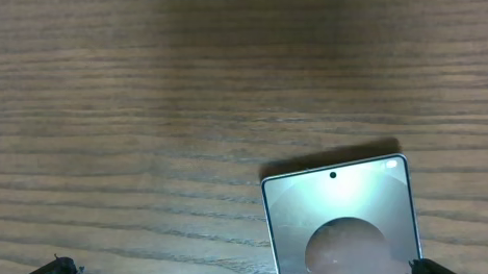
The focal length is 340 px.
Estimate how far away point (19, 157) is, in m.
0.192
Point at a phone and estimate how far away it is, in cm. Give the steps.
Location: (339, 210)
Edge pixels: (278, 270), (421, 247)
Apparent size = √((421 − 278)² + (270 − 247)²) = 145 px
Real size ≈ 7.8 cm
Depth = focal length × real size ÷ apparent size = 340 × 7.8 ÷ 145 = 18.3 cm
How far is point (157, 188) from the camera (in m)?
0.190
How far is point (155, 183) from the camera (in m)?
0.189
